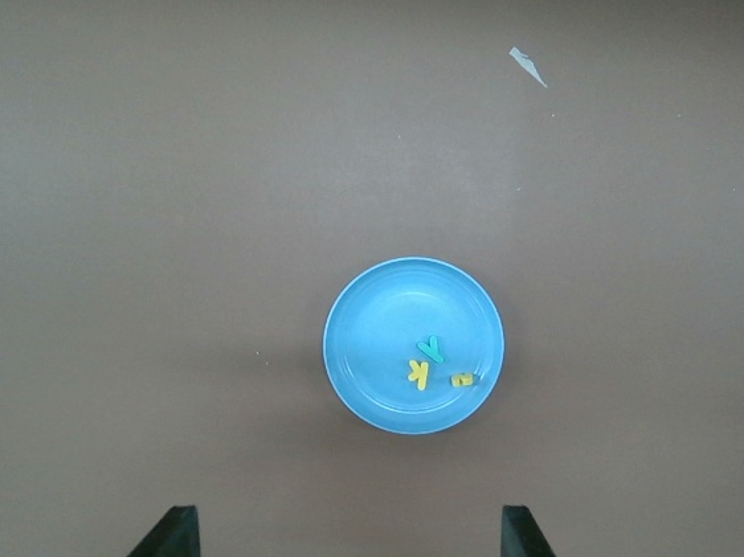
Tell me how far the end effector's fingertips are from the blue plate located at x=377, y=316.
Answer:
Right now, the blue plate located at x=377, y=316 is 420 millimetres from the gripper tips.
